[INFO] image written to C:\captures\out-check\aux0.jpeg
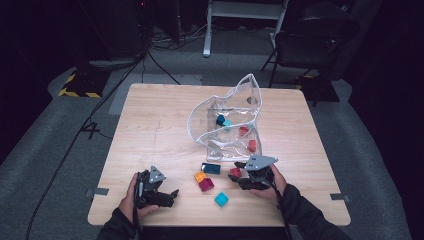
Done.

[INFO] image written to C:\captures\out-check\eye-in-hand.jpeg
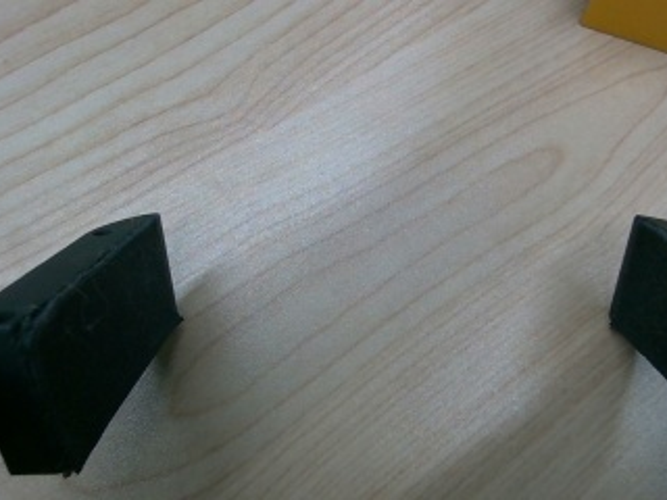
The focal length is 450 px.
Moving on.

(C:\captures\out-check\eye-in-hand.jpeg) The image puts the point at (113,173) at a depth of 11.1 cm.
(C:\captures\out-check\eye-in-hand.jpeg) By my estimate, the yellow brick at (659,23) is 11.1 cm from the camera.
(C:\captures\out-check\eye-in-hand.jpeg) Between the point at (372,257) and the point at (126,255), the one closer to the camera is the point at (126,255).
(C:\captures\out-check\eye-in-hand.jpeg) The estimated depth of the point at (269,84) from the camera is 11.9 cm.
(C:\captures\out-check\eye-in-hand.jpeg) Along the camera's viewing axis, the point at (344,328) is 9.4 cm out.
